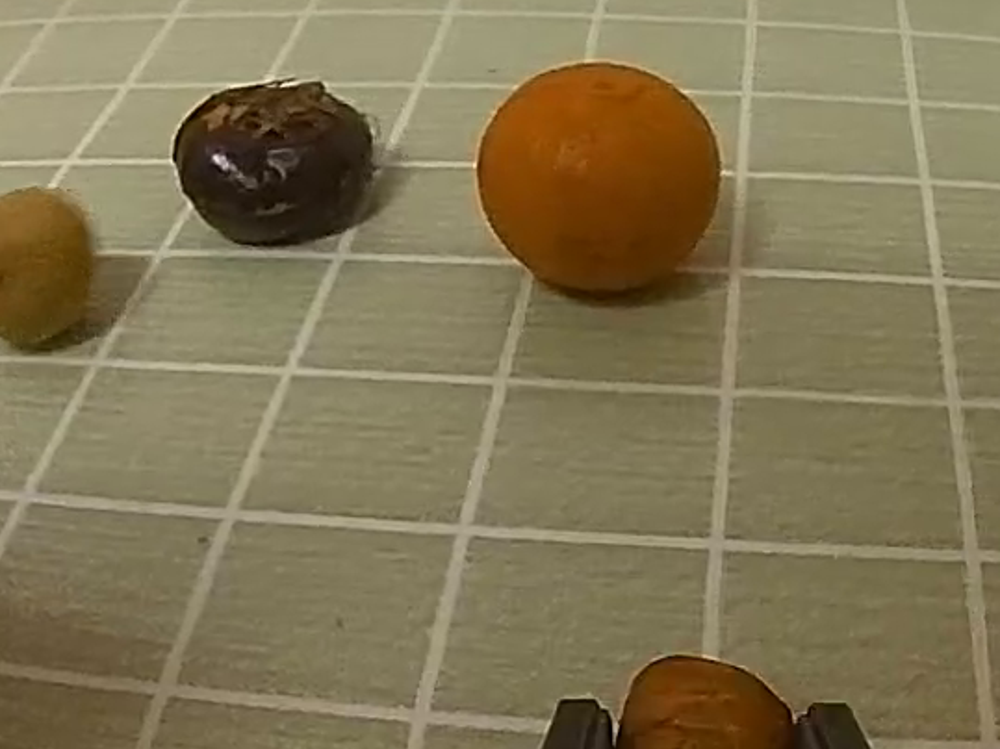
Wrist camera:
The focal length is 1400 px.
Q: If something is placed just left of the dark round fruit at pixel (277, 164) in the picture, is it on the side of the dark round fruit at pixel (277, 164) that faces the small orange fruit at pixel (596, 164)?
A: No.
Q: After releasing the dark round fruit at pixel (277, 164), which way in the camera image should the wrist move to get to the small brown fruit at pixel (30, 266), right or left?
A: Left.
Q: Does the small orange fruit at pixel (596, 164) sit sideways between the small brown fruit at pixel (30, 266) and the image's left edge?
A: No.
